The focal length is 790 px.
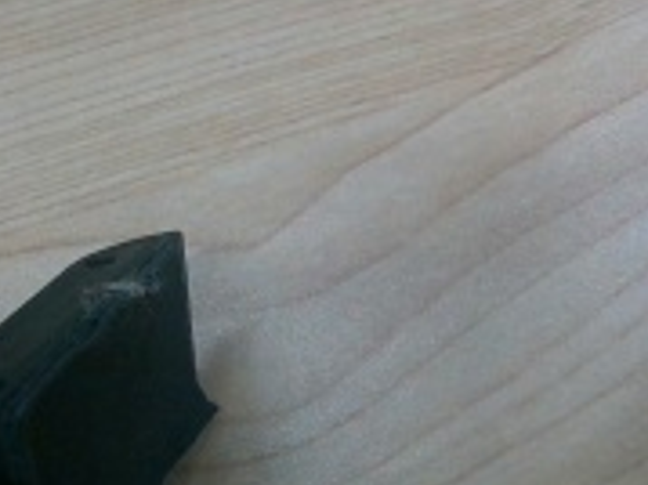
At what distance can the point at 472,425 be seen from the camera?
0.101 m

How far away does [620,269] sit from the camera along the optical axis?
0.108 metres

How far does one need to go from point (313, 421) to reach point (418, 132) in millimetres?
47

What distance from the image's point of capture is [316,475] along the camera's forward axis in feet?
0.331

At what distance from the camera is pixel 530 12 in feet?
0.428

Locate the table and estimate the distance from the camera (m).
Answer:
[392,41], 0.131 m

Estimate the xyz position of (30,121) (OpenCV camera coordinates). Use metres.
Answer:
(-0.045, -0.019, 0.132)

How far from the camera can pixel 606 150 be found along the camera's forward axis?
11.7 centimetres

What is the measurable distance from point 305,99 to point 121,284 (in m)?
0.059

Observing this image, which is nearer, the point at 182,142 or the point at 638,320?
the point at 638,320

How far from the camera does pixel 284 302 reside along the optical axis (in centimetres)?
11.2

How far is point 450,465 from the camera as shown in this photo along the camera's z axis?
0.099m

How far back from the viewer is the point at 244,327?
111 mm

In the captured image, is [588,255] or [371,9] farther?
[371,9]

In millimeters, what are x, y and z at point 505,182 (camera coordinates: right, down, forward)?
(27, -9, 116)

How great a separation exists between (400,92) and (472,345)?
0.044m

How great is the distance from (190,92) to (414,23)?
3.9cm

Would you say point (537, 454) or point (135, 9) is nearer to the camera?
point (537, 454)
